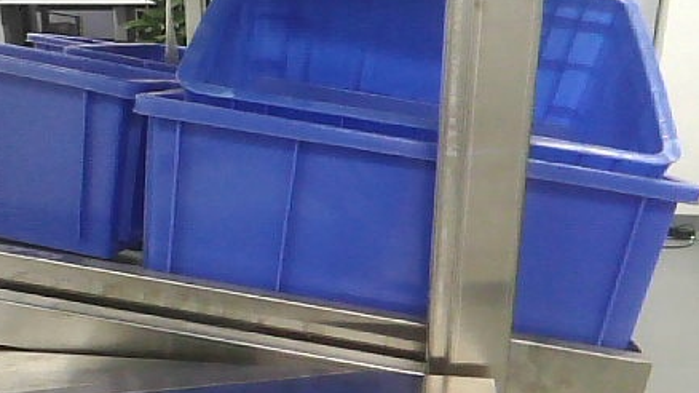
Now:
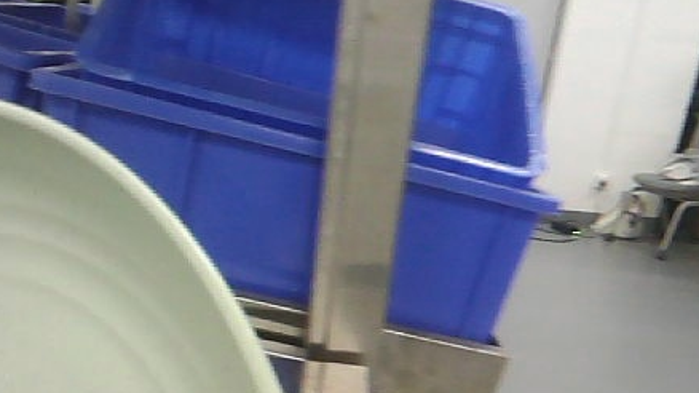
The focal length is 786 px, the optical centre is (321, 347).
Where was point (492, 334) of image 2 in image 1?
[631, 339]
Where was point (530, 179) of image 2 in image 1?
[663, 167]
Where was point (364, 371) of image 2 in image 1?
[492, 383]
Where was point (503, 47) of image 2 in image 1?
[617, 34]
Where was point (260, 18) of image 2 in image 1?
[358, 29]
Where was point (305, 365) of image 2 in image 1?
[427, 379]
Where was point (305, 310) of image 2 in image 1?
[423, 322]
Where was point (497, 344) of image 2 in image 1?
[637, 350]
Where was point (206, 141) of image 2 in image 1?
[311, 152]
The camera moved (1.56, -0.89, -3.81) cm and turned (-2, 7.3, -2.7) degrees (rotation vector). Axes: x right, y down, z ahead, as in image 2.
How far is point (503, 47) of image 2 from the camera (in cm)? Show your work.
In image 1: (617, 34)
Lens distortion: small
With the camera's turn undone = (617, 34) rotated by (2, -7.3, 2.7) degrees = (525, 27)
Parallax in x = 525 - 503 = 22 px
Pixels from centre = 525 - 321 = 204 px
Depth = (focal length · move right - pixels from centre · move ahead) / parallax = (786 · 1.56 - 204 · (-3.81)) / 22 = (1226.16 - (-777.24)) / 22 = 2003.4 / 22 = 91.1 cm
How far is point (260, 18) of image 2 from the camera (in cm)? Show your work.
In image 1: (358, 29)
Lens distortion: small
With the camera's turn undone = (358, 29) rotated by (2, -7.3, 2.7) degrees = (273, -4)
Parallax in y = -4 - 18 = -22 px
Pixels from centre = -4 - 347 = -351 px
Depth = (focal length · move down - pixels from centre · move ahead) / parallax = (786 · (-0.89) - (-351) · (-3.81)) / (-22) = (-699.54 - 1337.31) / (-22) = -2036.85 / (-22) = 92.6 cm
